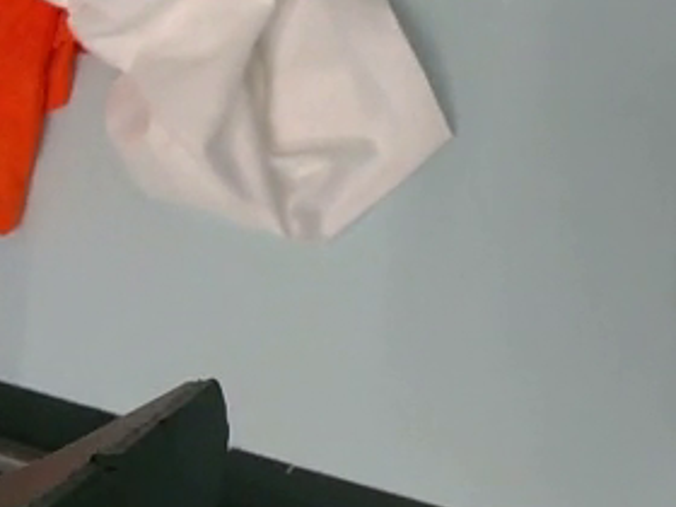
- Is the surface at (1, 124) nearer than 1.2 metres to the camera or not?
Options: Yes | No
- Yes
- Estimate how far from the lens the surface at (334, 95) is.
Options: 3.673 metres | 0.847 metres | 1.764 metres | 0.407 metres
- 0.407 metres
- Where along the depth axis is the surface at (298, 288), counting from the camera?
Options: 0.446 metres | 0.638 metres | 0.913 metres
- 0.446 metres
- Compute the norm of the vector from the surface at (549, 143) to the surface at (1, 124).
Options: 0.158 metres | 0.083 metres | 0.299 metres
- 0.299 metres
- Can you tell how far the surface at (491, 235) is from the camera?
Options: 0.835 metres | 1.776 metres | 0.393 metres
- 0.393 metres
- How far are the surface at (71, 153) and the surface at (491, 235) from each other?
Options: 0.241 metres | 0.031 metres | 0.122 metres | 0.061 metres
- 0.241 metres
